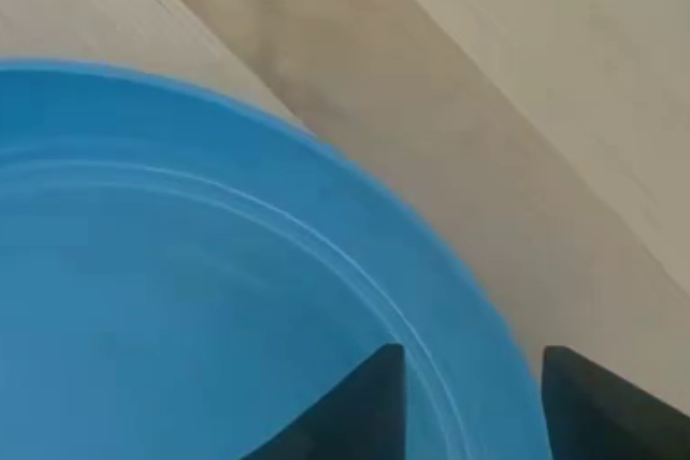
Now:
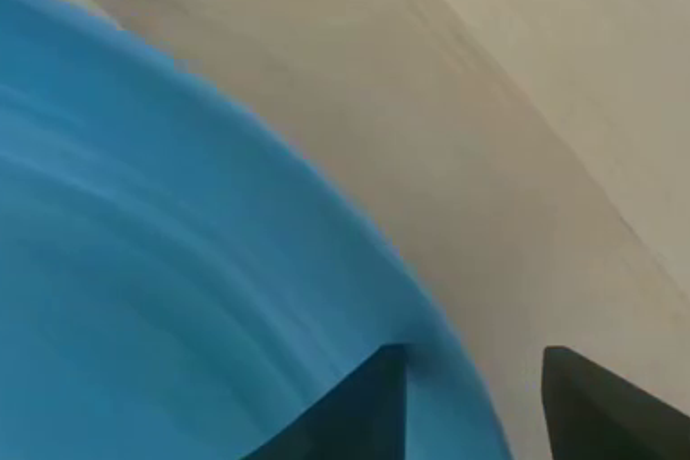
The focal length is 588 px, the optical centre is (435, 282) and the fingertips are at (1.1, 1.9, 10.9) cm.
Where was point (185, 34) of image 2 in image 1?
[346, 133]
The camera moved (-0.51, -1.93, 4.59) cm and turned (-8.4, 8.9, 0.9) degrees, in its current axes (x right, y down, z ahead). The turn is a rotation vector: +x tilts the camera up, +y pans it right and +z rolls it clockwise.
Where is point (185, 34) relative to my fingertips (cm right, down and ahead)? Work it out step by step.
Same point in image 1: (346, 133)
Lens distortion: small
With the camera's turn undone = (346, 133) rotated by (8.4, -8.9, -0.9) degrees = (239, 31)
Parallax in x = 239 − 185 = 54 px
Pixels from centre = 239 − 435 = -196 px
Depth = (focal length × move right − pixels from centre × move ahead) / parallax = (588 × (-0.51) − (-196) × 4.59) / 54 = (-299.88 − (-899.64)) / 54 = 599.76 / 54 = 11.1 cm
Right of the camera = (x − centre x) × depth / focal length = (185 − 435) × 11.1 / 588 = -4.7 cm
Down from the camera = (y − centre y) × depth / focal length = (34 − 282) × 11.1 / 588 = -4.7 cm
From the fingertips = (right, down, depth) − fingertips = (-4.7, -4.7, 11.1) − (1.1, 1.9, 10.9) = (-5.8, -6.6, 0.2) cm
Would the fingertips close on that exact spot? no
